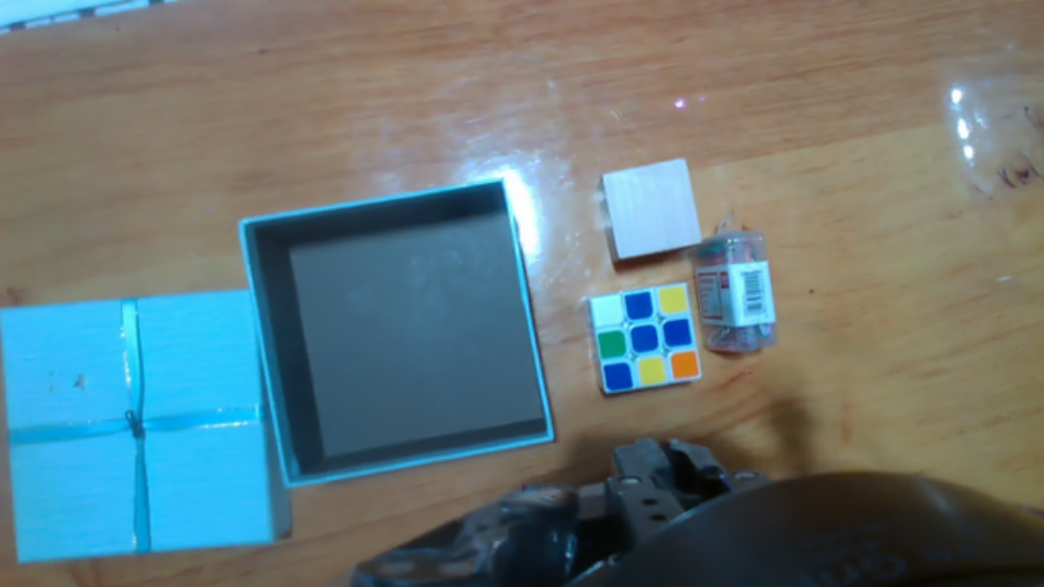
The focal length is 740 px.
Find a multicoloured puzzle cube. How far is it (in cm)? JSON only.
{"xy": [643, 326], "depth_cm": 41.2}
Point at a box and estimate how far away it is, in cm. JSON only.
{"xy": [147, 470], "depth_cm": 43.3}
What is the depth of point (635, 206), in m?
0.419
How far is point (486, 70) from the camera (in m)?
0.470
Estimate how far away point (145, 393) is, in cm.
43.4
